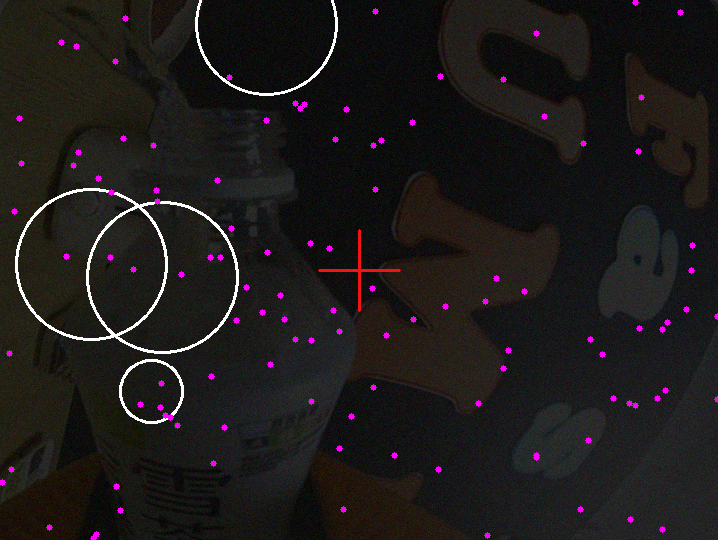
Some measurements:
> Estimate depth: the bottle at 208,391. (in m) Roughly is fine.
0.08 m
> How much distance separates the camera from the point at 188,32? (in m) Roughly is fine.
0.56 m
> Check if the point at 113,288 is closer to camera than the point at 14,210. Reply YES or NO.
YES
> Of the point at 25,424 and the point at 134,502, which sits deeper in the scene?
The point at 25,424
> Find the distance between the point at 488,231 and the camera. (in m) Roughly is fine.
0.78 m
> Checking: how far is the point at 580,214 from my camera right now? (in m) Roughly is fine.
0.83 m
